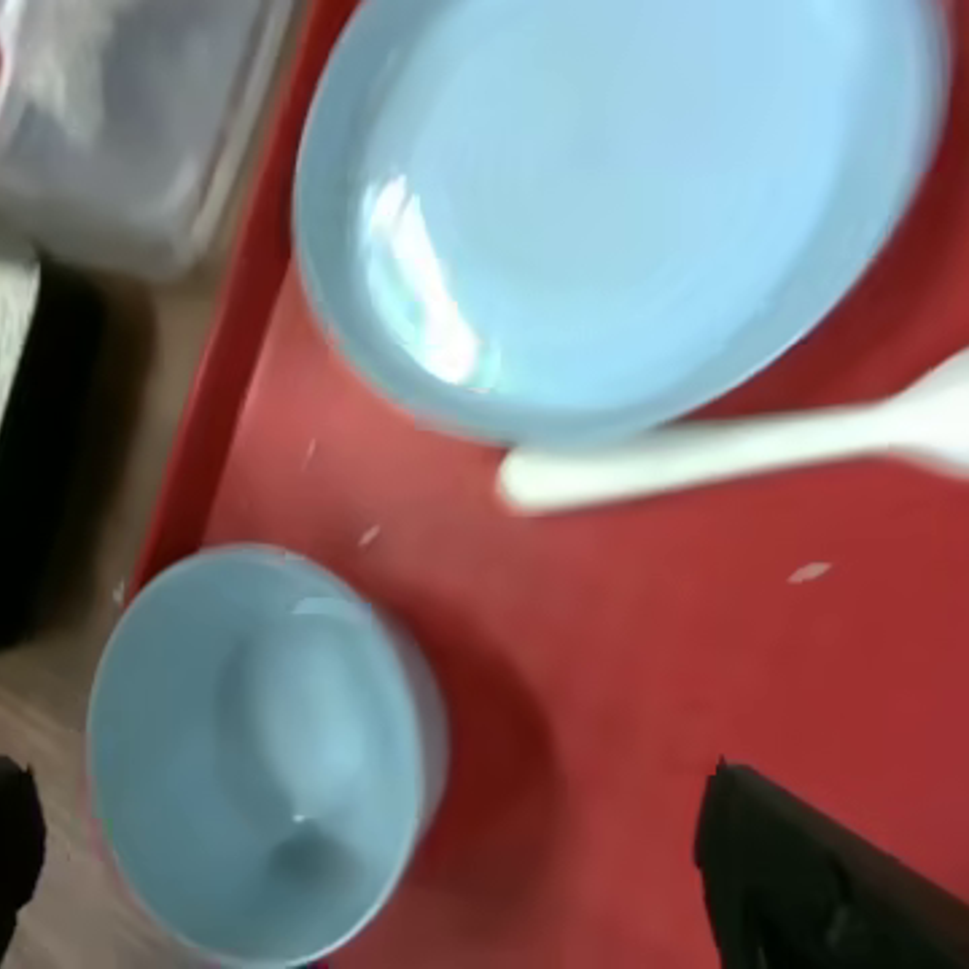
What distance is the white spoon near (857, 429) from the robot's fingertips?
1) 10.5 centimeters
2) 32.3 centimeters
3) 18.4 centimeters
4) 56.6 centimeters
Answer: 3) 18.4 centimeters
